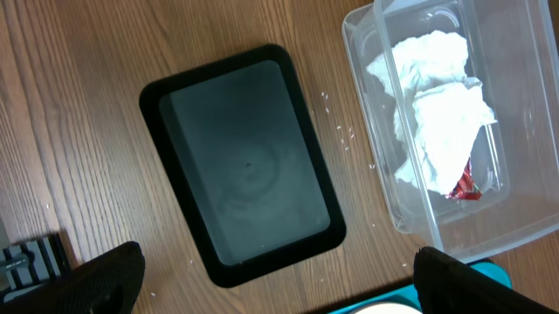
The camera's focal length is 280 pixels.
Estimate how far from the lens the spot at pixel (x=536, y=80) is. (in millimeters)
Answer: 327
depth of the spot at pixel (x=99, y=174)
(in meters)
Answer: 0.365
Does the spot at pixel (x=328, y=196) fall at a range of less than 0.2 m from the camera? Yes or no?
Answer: No
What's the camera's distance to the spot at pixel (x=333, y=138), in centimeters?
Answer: 39.5
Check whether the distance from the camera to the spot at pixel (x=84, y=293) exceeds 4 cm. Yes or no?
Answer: Yes
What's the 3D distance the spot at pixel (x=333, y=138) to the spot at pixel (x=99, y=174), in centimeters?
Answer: 31.3
